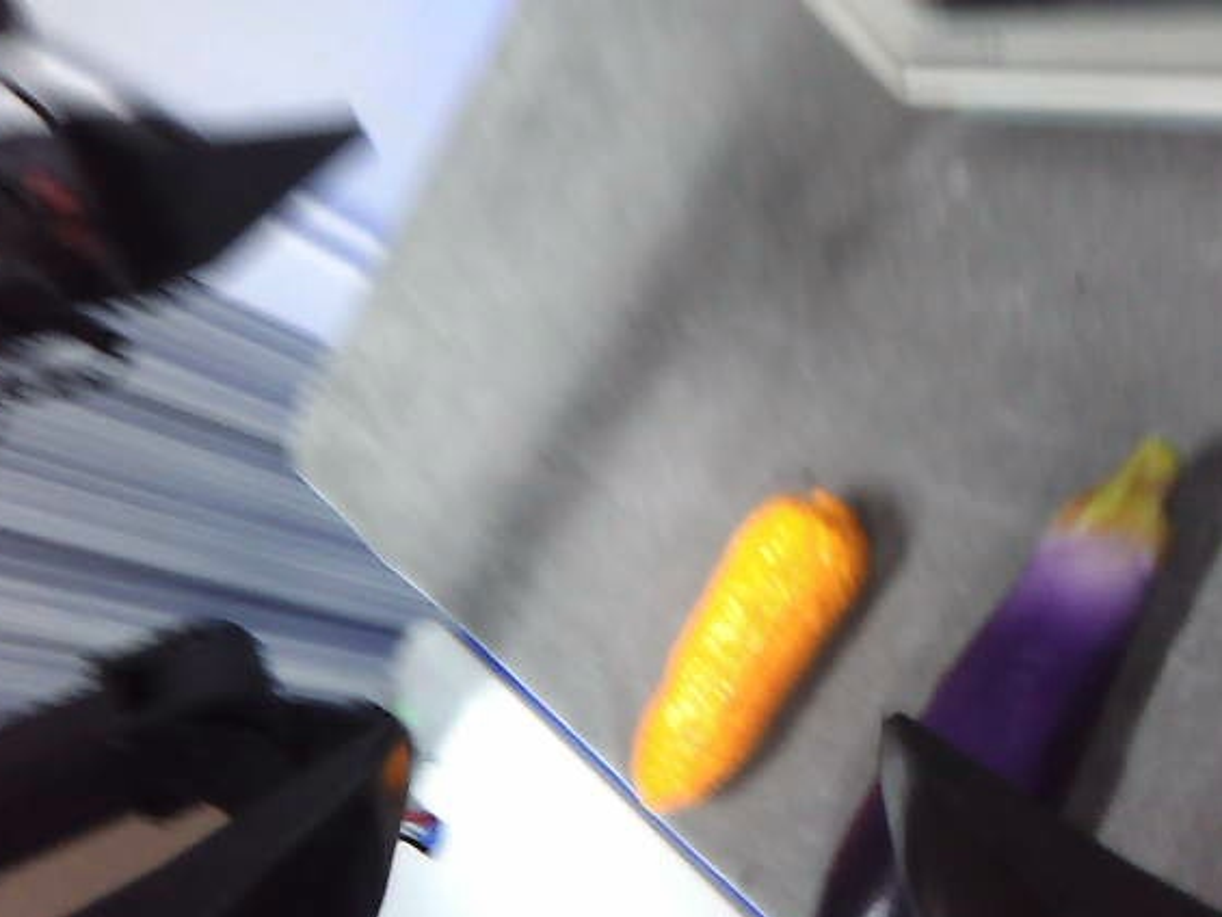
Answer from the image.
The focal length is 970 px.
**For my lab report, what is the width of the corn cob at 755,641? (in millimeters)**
Close to 48 millimeters.

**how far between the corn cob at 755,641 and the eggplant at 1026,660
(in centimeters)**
Best guess: 9.9 centimeters.

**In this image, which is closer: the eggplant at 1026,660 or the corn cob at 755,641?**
The eggplant, I think.

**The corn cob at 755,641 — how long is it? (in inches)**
Estimated 5.4 inches.

